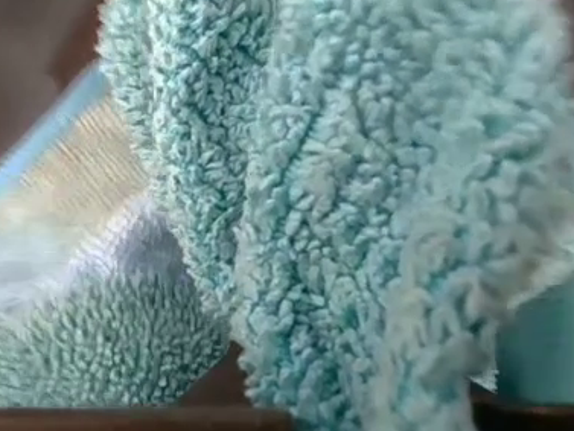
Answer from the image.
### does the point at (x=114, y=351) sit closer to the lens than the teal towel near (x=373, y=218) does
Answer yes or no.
No

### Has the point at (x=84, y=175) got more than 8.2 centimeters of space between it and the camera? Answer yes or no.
Yes

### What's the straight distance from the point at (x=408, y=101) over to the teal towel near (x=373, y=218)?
1.8 centimeters or so.

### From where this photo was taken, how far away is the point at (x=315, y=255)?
Depth: 7.7 centimeters.

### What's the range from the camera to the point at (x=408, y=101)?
The depth is 7.5 centimeters.

